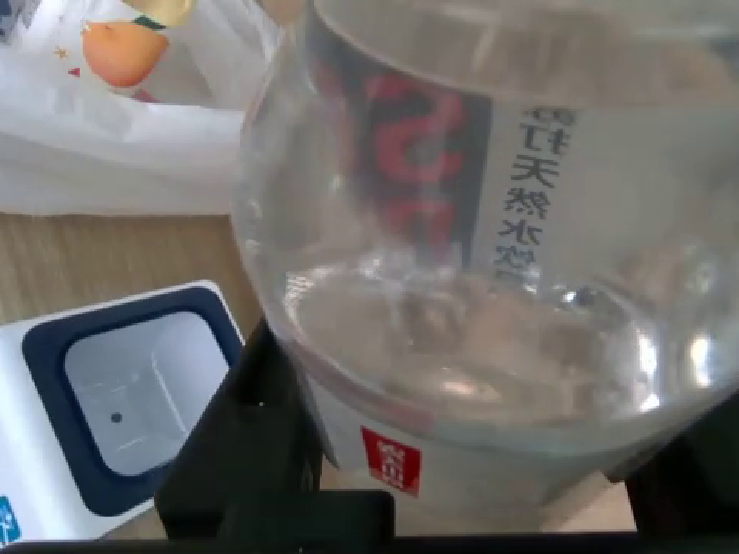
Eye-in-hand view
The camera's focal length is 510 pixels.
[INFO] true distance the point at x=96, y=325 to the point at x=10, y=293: 5 cm
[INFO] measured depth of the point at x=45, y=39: 24 cm
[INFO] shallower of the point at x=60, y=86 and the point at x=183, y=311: The point at x=60, y=86
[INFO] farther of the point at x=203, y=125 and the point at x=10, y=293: The point at x=203, y=125
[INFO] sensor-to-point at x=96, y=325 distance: 26 cm
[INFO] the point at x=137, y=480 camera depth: 25 cm
